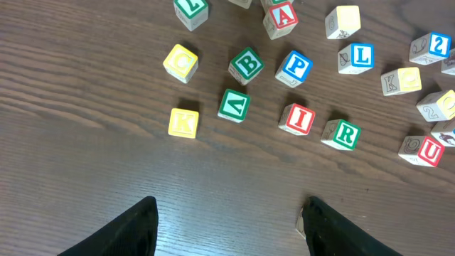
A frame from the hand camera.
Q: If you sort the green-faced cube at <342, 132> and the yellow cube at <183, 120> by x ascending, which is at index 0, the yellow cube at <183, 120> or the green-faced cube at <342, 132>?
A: the yellow cube
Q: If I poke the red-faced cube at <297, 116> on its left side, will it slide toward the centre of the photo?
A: no
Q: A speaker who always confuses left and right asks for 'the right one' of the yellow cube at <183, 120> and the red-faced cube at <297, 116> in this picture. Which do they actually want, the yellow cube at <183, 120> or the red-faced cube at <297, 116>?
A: the yellow cube
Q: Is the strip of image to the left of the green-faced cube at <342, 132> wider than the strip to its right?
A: yes
